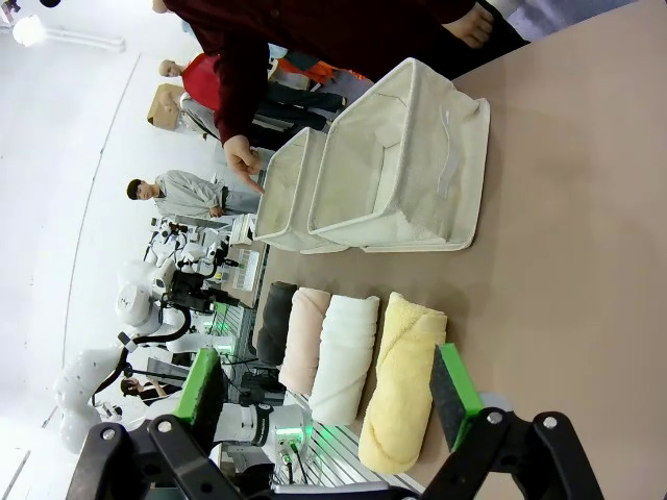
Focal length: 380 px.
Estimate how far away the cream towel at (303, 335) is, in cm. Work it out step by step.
True size ≈ 21.0 cm
Edge pixels: (293, 391), (313, 289)
Size in the image = sqrt((313 - 293)^2 + (391 - 289)^2) = 104 px
Distance = focal length * true size / size in the image = 380 * 21.0 / 104 = 76.7 cm
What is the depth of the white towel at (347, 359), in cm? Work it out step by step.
True size ≈ 7.8 cm
Edge pixels: (320, 355), (370, 364)
Size in the image = sqrt((370 - 320)^2 + (364 - 355)^2) = 51 px
Distance = focal length * true size / size in the image = 380 * 7.8 / 51 = 58.1 cm
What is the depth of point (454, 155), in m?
0.45
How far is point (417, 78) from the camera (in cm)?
41.9
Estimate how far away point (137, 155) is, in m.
4.61
